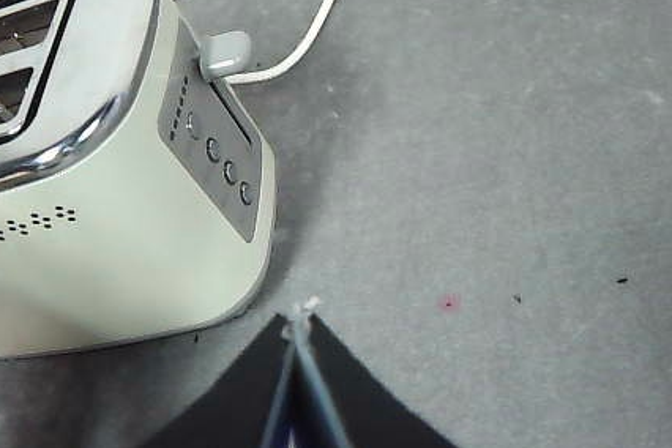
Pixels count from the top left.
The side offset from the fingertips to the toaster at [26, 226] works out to 0.132m left.
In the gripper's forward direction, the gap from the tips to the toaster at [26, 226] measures 0.192m.
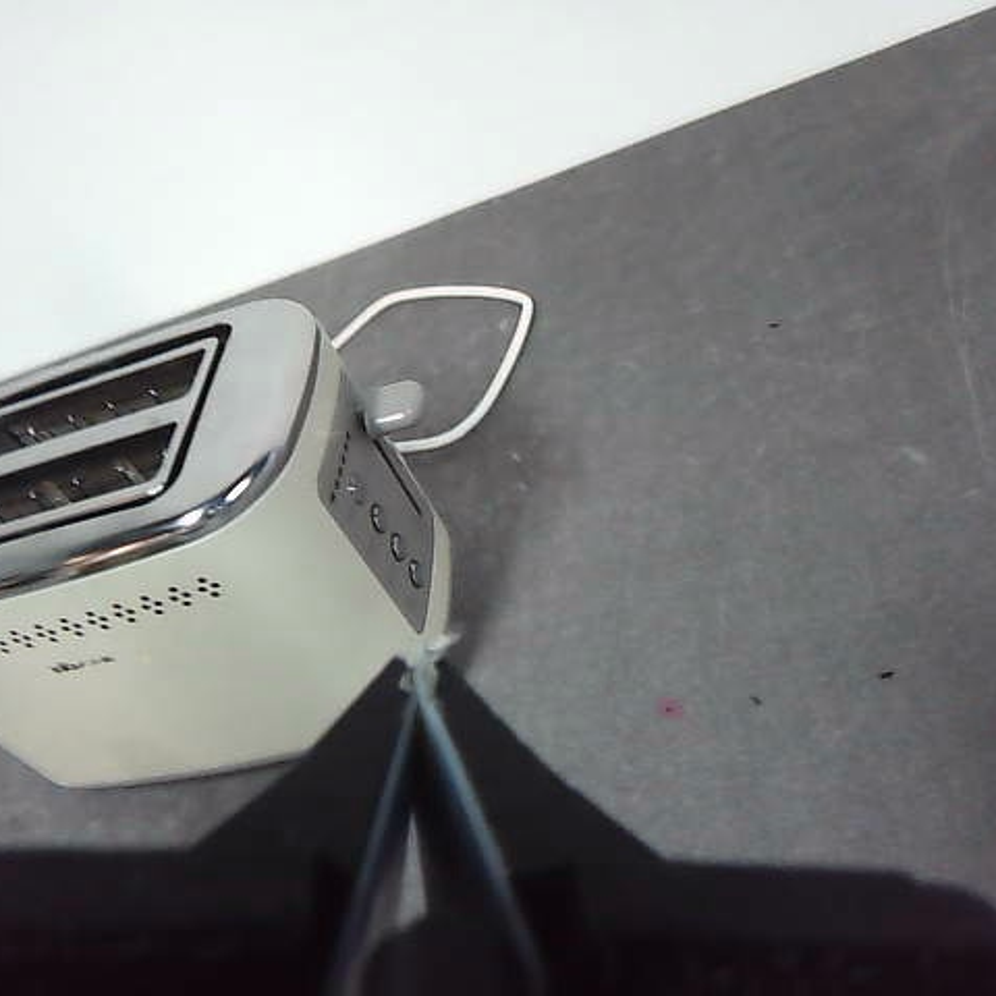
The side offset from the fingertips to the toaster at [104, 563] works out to 0.126m left.
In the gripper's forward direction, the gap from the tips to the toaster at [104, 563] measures 0.212m.
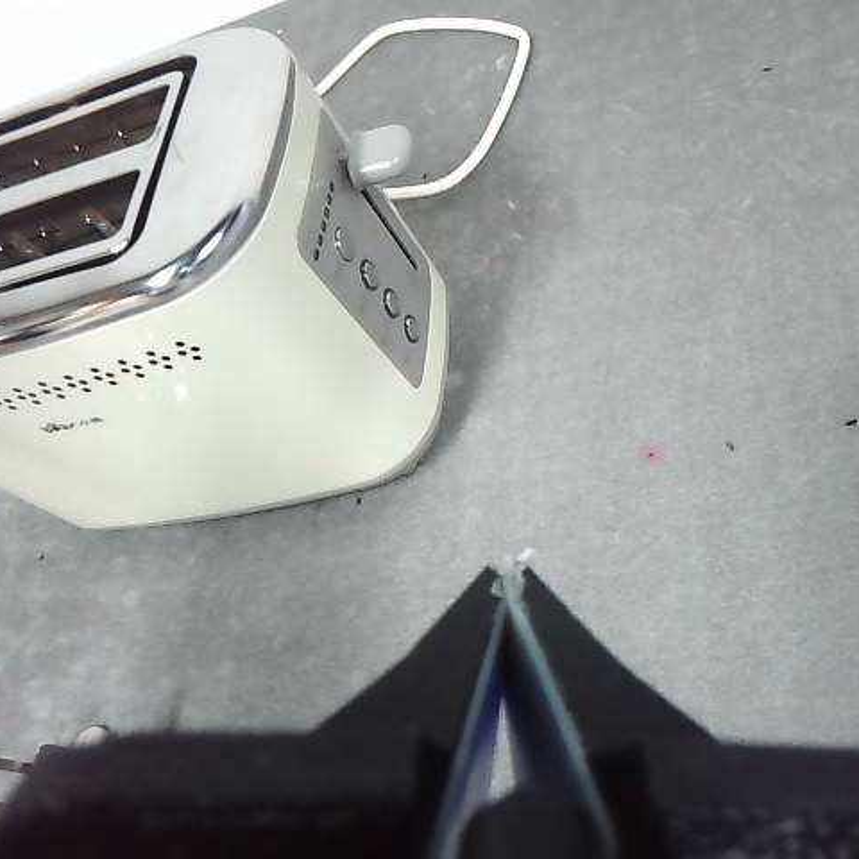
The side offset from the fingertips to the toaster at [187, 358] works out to 0.128m left.
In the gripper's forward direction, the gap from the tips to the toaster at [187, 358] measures 0.186m.
